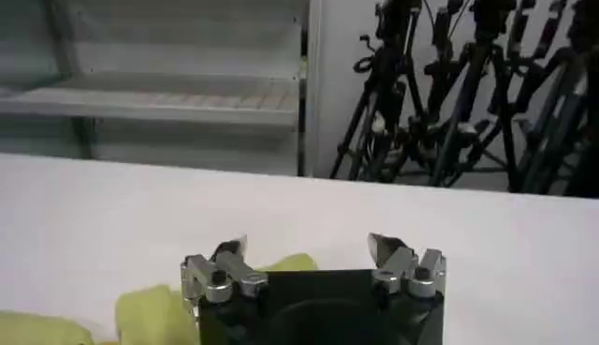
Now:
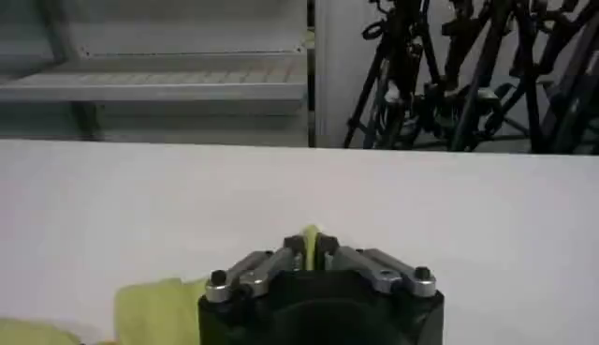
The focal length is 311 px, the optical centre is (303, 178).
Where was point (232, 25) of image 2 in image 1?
[232, 52]
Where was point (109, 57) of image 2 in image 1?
[113, 75]
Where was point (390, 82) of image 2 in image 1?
[377, 113]
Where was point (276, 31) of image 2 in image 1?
[273, 60]
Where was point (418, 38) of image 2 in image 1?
[402, 76]
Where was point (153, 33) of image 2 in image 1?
[156, 55]
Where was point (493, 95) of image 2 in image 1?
[472, 129]
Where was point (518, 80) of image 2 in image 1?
[495, 117]
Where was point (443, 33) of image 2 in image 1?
[426, 72]
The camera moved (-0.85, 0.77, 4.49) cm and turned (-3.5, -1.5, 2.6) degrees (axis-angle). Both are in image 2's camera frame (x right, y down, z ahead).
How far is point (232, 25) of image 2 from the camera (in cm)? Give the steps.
Same point in image 1: (232, 52)
Lens distortion: small
Corrected for the turn = (232, 52) rotated by (3.5, 1.5, -2.6) degrees = (233, 33)
Parallax in y = 33 - 25 = 8 px, too small to triangulate
Estimated depth: about 105.8 cm
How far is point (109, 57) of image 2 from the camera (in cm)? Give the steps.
Same point in image 1: (113, 75)
Lens distortion: small
Corrected for the turn = (113, 75) rotated by (3.5, 1.5, -2.6) degrees = (115, 64)
Parallax in y = 64 - 57 = 7 px, too small to triangulate
Estimated depth: about 111.6 cm
